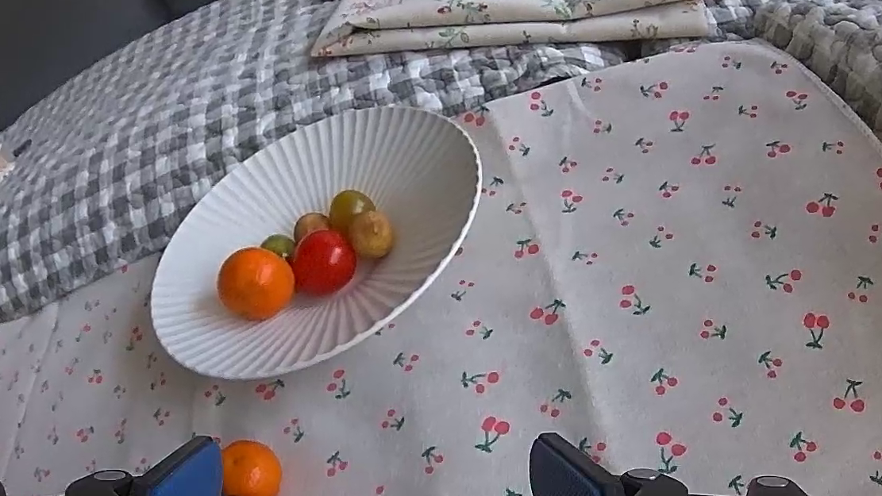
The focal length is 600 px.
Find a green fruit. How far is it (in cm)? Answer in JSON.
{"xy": [352, 202], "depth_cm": 34.9}
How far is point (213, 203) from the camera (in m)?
0.41
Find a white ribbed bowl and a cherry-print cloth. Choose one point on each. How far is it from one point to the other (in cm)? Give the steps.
White ribbed bowl: pixel (409, 159), depth ≈ 36.4 cm
Cherry-print cloth: pixel (700, 278), depth ≈ 25.4 cm
Gap in the image plane ≈ 15.5 cm
Depth gap = 36.4 − 25.4 = 11.0 cm
Distance = √(gap in the image plane² + depth gap²) = √(15.5² + 11.0²) = 19.0 cm
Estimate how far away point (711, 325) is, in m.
0.24
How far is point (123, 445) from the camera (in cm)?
33.8
